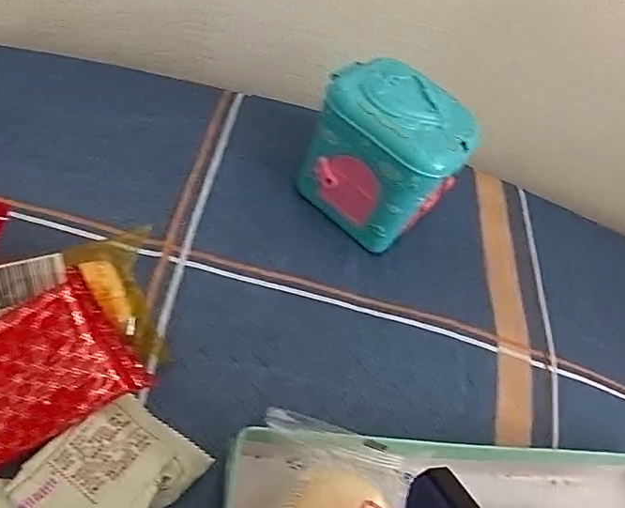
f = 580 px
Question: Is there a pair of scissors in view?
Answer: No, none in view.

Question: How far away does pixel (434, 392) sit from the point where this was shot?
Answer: 30.0 centimeters

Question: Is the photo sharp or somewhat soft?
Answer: Somewhat soft.

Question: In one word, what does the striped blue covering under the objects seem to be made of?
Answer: Fabric

